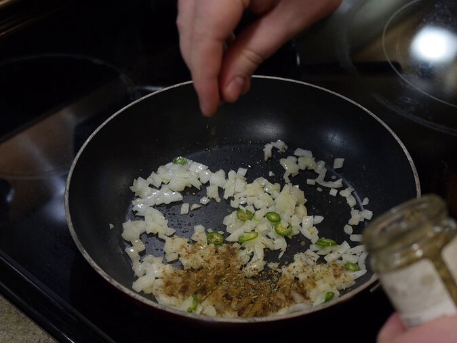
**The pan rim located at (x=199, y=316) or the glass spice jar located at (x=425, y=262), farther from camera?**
Looks like the pan rim.

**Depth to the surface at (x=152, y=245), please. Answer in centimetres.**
Around 68.9 cm.

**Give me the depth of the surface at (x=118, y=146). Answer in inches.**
It's 29.1 in away.

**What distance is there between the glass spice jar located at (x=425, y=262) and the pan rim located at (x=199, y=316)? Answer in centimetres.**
Roughly 21.5 cm in a straight line.

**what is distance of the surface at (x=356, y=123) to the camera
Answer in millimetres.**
The surface at (x=356, y=123) sits about 769 mm away.

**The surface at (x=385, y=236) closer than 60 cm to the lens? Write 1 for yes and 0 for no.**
1

